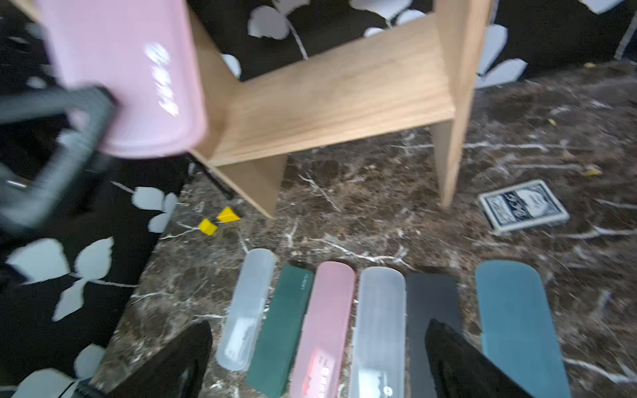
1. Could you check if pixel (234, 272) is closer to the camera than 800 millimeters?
Yes
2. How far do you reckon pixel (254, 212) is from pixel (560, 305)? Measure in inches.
23.0 inches
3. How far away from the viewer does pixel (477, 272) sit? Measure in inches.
13.4 inches
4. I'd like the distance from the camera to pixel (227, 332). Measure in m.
0.456 meters
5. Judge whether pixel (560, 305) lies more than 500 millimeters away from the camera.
No
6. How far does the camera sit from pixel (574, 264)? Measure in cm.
31.0 centimeters
